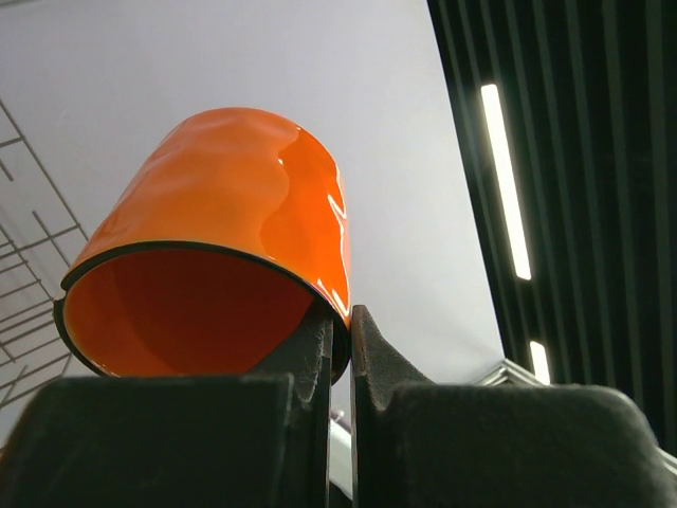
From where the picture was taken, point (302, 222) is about 126 mm away.
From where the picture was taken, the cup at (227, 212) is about 114 mm away.
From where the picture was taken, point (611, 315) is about 2216 mm away.
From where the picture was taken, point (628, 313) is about 2082 mm away.
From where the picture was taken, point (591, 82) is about 1808 mm away.
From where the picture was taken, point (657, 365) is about 2147 mm away.
